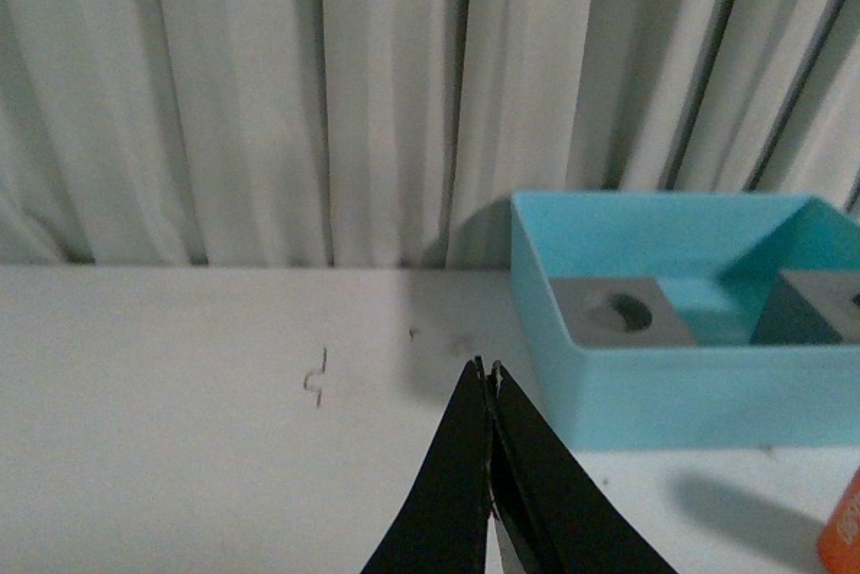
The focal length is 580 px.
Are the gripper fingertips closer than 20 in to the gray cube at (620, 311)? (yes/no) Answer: yes
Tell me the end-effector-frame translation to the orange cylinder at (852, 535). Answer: 9.5 in to the right, 9.5 in down, 4.9 in forward
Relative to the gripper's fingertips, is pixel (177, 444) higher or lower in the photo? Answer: lower
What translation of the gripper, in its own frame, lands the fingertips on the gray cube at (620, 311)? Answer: 5.8 in to the right, 7.9 in down, 11.3 in forward
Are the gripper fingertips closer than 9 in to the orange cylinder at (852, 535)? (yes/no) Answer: no
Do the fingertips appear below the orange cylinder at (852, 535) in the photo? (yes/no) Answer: no
